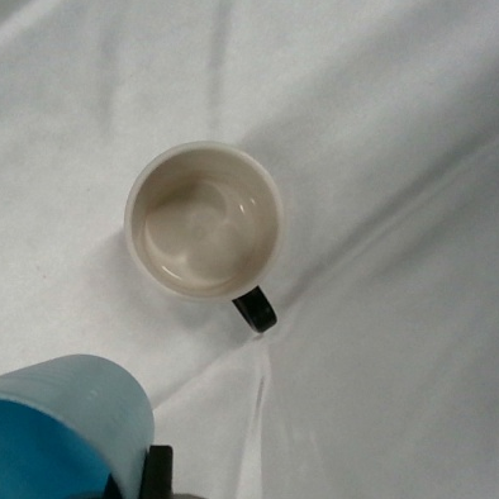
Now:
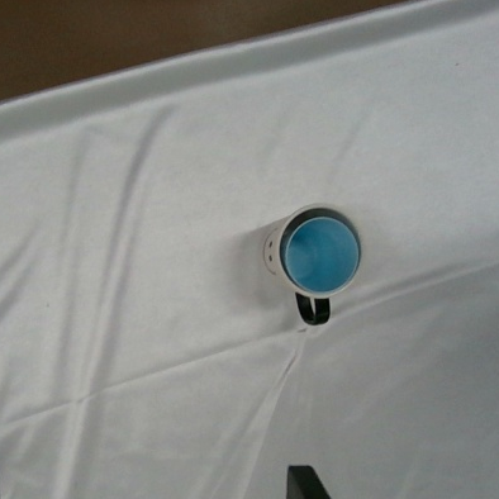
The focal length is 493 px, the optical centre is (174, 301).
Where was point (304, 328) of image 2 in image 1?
[259, 333]
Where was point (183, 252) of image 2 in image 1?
[43, 292]
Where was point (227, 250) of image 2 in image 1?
[103, 263]
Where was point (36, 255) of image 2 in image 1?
out of view
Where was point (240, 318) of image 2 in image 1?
[160, 353]
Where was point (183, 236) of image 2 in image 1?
[34, 269]
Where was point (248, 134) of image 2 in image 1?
[69, 87]
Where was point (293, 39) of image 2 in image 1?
out of view
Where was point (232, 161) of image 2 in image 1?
[61, 135]
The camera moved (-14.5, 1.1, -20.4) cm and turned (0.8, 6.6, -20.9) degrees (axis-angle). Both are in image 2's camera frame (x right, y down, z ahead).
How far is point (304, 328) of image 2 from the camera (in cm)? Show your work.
Match in image 1: (259, 333)
Lens distortion: small
Without the rotation = (259, 333) rotated by (-0.8, -6.6, 20.9) degrees = (185, 357)
Parallax in x = 185 - 304 = -119 px
Pixels from centre = 185 - 174 = 11 px
Depth = (focal length * move right - pixels from centre * move ahead) / parallax = (493 * (-14.5) - 11 * (-20.4)) / (-119) = (-7148.5 - (-224.4)) / (-119) = -6924.1 / (-119) = 58.2 cm
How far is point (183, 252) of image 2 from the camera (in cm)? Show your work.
Match in image 1: (43, 292)
Lens distortion: small
Without the rotation = (43, 292) rotated by (-0.8, -6.6, 20.9) degrees = (-7, 240)
Parallax in x = -7 - 183 = -190 px
Pixels from centre = -7 - 174 = -181 px
Depth = (focal length * move right - pixels from centre * move ahead) / parallax = (493 * (-14.5) - (-181) * (-20.4)) / (-190) = (-7148.5 - 3692.4) / (-190) = -10840.9 / (-190) = 57.1 cm
